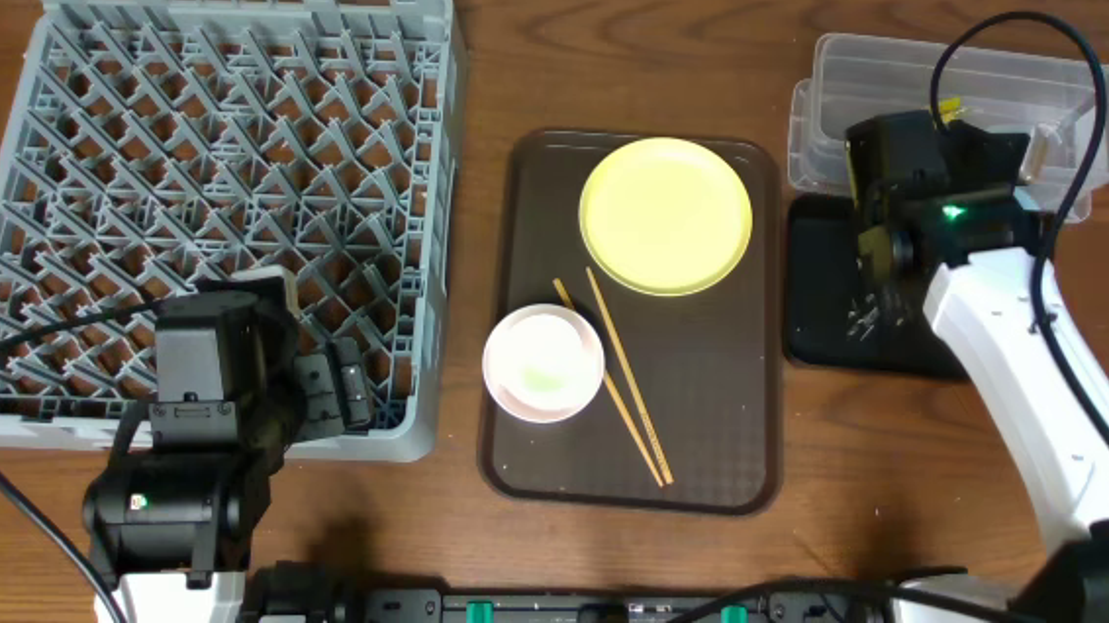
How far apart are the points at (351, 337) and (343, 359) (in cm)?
1.8
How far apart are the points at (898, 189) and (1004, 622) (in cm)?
27.7
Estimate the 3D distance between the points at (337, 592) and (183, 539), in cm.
27.1
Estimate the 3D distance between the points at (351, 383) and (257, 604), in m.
0.19
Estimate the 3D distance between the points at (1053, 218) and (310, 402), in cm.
55.4
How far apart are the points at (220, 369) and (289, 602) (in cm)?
25.6
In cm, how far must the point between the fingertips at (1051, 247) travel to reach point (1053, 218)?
10.5
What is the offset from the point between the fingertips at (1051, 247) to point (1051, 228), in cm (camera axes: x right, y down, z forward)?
-5.3, -1.2, -9.3
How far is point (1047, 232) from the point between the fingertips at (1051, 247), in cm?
11.1
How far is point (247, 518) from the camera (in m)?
0.49
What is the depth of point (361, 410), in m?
0.67
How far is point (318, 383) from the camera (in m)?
0.64
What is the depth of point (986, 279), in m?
0.52
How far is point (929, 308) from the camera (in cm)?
55.3
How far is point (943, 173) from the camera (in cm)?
61.1
